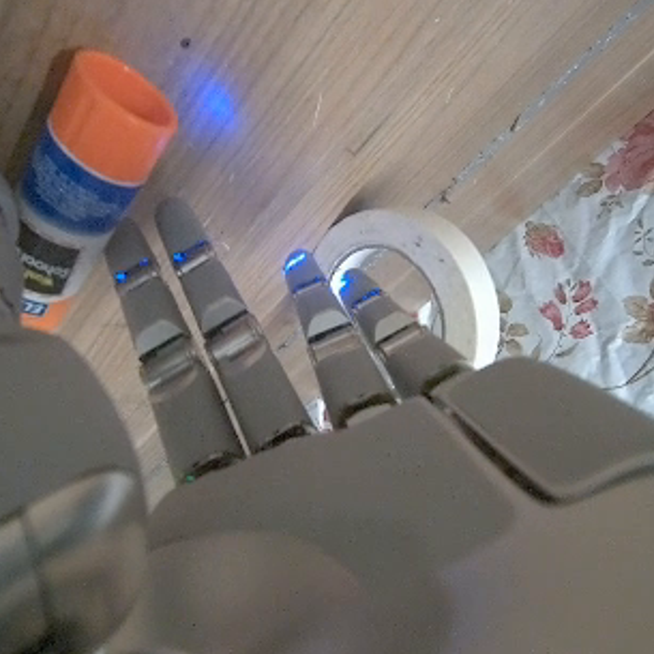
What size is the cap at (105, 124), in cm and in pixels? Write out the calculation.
True span: about 2.6 cm
Endpoints: (82, 164), (136, 74)
Span in pixels = sqrt((136 - 82)^2 + (164 - 74)^2) = 105 px
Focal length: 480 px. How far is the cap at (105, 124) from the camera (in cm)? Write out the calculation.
Distance = focal length * true span / span in pixels = 480 * 2.6 / 105 = 11.9 cm
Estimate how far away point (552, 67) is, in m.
0.28
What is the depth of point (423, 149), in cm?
26.5
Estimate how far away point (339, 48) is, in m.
0.17
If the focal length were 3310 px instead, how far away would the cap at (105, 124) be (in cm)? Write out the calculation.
Distance = focal length * true span / span in pixels = 3310 * 2.6 / 105 = 82.0 cm
